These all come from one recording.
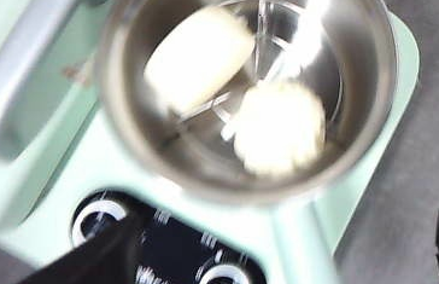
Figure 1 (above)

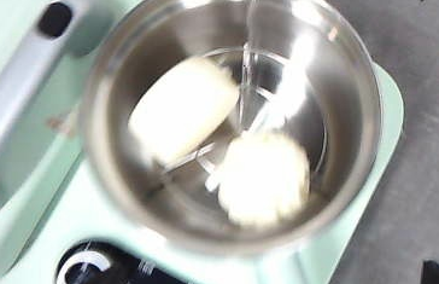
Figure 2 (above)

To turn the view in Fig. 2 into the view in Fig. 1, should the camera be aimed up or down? down
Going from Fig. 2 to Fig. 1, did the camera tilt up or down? down
